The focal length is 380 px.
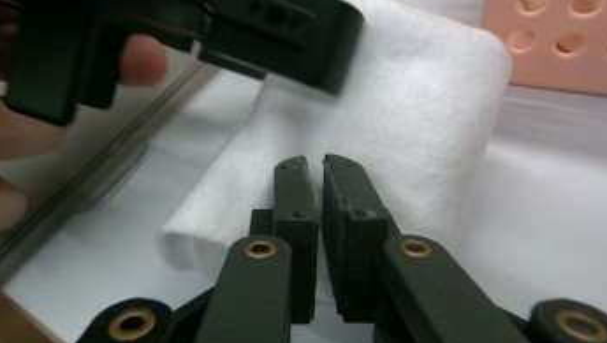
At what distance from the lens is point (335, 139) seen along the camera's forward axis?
0.100 metres

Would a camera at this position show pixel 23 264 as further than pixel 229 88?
No

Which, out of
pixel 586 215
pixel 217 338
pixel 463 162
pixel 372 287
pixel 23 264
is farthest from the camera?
pixel 23 264

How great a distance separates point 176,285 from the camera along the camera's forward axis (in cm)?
12.4

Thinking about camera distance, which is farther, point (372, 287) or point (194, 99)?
point (194, 99)

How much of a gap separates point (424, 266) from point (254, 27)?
0.062m

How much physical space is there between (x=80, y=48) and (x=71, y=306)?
0.092 meters

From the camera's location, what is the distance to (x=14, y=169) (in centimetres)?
17.7

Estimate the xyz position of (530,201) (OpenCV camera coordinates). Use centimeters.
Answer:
(7.2, 1.0, 12.6)

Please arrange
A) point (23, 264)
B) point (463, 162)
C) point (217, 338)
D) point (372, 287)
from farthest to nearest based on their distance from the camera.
point (23, 264)
point (463, 162)
point (372, 287)
point (217, 338)

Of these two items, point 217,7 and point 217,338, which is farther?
point 217,7

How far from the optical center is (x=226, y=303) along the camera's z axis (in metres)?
0.052

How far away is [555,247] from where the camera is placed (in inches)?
4.53

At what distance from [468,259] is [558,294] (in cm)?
2.3

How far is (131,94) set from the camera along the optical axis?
7.88 inches

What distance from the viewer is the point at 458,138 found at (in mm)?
92

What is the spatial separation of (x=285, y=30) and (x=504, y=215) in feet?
0.296

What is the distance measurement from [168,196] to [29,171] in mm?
78

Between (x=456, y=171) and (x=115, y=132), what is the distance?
156mm

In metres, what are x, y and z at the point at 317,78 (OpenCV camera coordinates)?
(0.003, -0.021, 0.084)

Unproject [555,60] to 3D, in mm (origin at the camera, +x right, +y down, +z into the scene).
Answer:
(91, -40, 143)

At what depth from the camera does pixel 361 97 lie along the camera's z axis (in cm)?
9.8

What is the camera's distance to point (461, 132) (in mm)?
93
